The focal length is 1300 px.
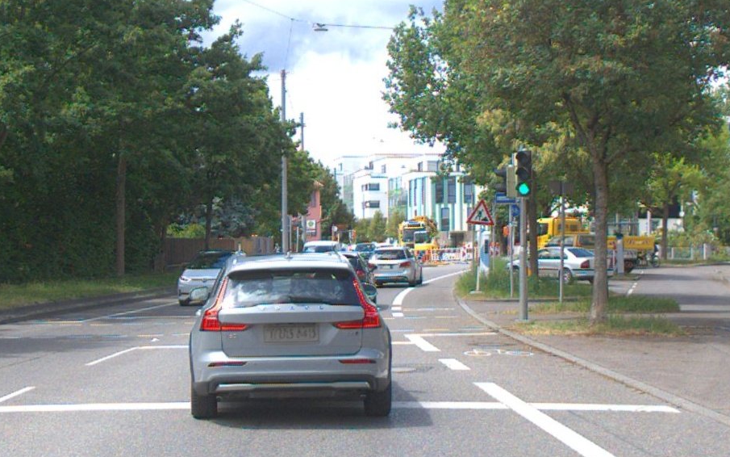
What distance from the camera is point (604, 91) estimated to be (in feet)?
70.1

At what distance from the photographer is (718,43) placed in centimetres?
2083

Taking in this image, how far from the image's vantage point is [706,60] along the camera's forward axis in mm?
21494

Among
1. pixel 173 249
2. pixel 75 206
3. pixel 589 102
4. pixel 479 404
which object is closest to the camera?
pixel 479 404

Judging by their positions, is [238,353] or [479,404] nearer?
[238,353]

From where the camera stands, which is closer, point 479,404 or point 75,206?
point 479,404

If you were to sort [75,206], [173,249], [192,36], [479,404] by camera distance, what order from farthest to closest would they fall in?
[173,249] → [75,206] → [192,36] → [479,404]

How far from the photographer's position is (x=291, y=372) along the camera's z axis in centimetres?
1097

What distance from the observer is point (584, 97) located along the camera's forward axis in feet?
70.9

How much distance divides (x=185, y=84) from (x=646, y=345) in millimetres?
27839

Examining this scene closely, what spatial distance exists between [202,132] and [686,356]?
31.2m

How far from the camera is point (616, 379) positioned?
15494 mm

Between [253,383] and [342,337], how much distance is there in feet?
2.77

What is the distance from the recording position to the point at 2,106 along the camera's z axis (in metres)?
29.5

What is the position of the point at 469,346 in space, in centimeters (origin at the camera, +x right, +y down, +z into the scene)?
(159, 173, 2020)

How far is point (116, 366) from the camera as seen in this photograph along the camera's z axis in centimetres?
1774

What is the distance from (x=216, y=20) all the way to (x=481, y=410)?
36.1 metres

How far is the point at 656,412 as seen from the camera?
41.3ft

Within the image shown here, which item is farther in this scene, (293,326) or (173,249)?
(173,249)

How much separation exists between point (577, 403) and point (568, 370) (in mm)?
3347

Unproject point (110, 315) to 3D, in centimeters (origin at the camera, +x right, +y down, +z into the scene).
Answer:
(-649, 211, 3287)

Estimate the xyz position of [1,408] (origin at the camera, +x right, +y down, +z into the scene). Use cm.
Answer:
(-373, 176, 1313)

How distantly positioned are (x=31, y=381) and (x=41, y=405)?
286 cm
